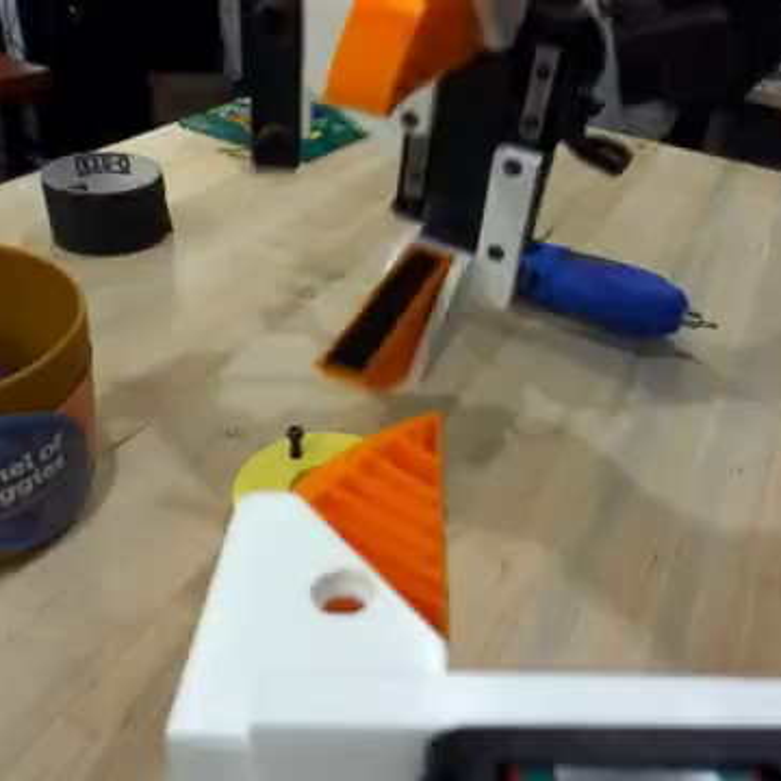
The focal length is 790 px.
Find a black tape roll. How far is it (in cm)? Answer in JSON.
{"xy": [105, 185], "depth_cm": 58.9}
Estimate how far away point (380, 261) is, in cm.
62.6
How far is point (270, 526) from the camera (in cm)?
14.8
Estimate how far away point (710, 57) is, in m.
0.34
